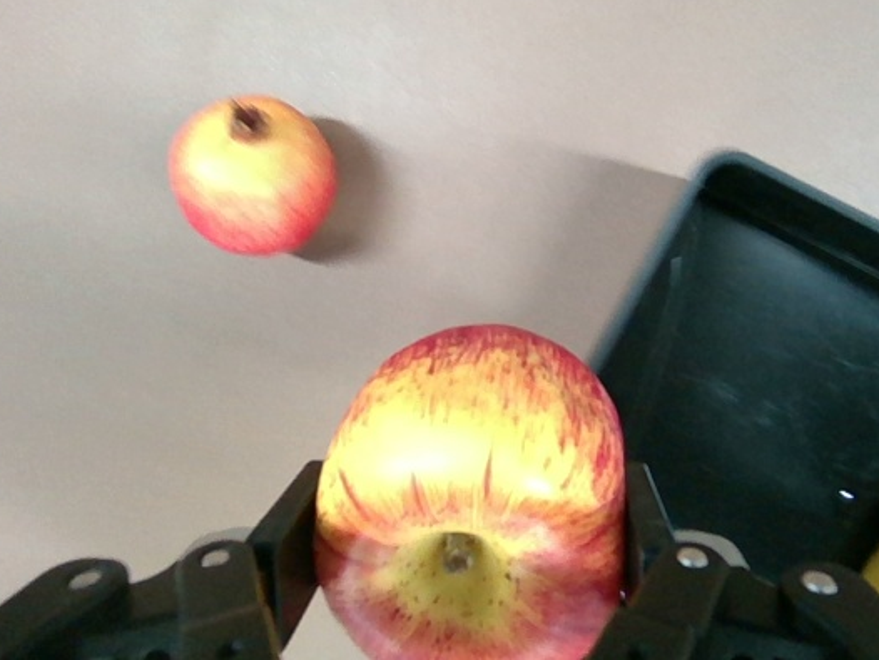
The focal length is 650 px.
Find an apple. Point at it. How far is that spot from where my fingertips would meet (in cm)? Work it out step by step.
Where the fingertips would meet: pixel (474, 511), depth ~ 16.4 cm
Apple: pixel (470, 542), depth ~ 12.7 cm
Forward = object depth - fingertip depth = 12.7 - 16.4 = -3.7 cm
Right of the fingertips ~ 0.2 cm
Down from the fingertips ~ -0.8 cm
Total distance = sqrt(forward**2 + right**2 + down**2) = sqrt((-3.7)**2 + 0.2**2 + (-0.8)**2) = 3.8 cm
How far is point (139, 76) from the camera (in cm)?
36.7
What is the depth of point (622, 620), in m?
0.089
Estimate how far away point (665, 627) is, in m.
0.087
